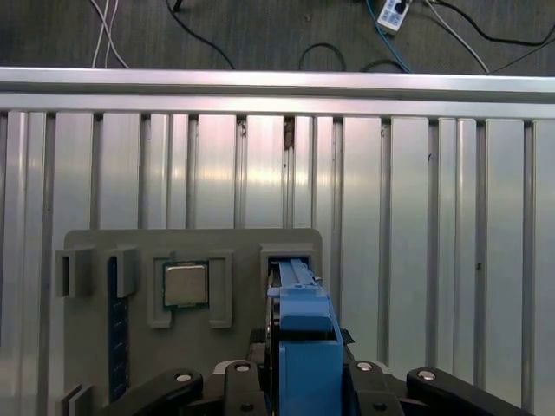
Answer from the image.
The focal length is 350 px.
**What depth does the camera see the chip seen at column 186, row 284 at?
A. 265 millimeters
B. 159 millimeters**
A

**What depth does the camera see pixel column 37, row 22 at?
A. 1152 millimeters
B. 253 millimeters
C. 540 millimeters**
A

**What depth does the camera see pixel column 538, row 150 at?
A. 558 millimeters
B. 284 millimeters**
B

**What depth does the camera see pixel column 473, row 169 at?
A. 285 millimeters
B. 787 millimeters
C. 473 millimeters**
A

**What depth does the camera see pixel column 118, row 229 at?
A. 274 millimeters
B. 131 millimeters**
A

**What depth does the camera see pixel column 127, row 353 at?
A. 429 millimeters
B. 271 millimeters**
B

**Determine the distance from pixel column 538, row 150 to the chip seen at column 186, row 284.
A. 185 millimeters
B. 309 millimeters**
B

